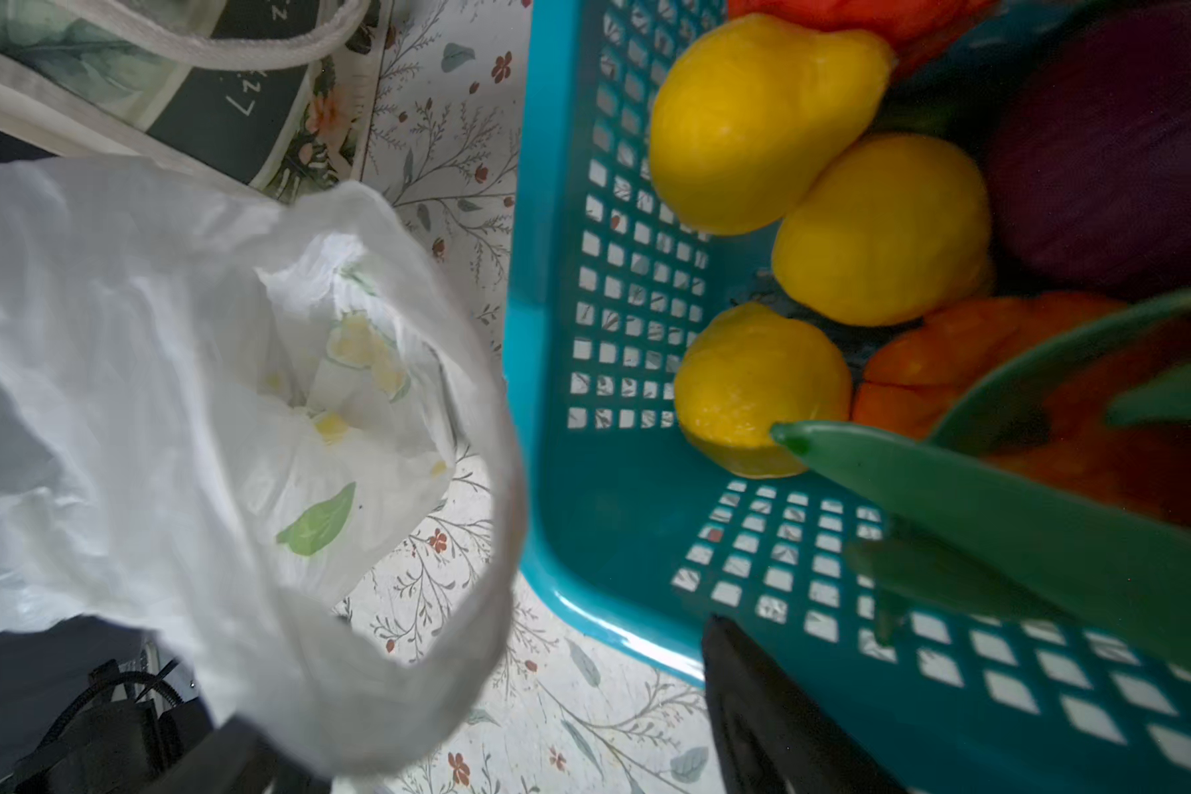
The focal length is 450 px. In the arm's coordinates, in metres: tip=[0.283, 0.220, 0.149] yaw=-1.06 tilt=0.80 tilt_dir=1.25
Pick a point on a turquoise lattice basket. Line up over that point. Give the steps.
Turquoise lattice basket: at (1007, 709)
Spot straight below the gripper: (593, 597)
Offset right in the image ≈ 0.081 m
Offset up in the image ≈ -0.007 m
Image right, in the arm's axes = (cos(yaw), sin(yaw)) = (cos(-1.06), sin(-1.06)) = (0.489, -0.872)
Image up, in the arm's axes = (-sin(yaw), cos(yaw)) = (0.872, 0.489)
Move = offset right × image right + offset up × image up = 0.081 × (0.489, -0.872) + (-0.007) × (0.872, 0.489) = (0.034, -0.074) m
Goal = tip + move = (0.283, 0.220) + (0.034, -0.074) = (0.317, 0.146) m
Length of the move = √(0.034² + (-0.074)²) = 0.081 m
Already lined up (within 0.02 m)? 0.081 ≥ 0.02, so no
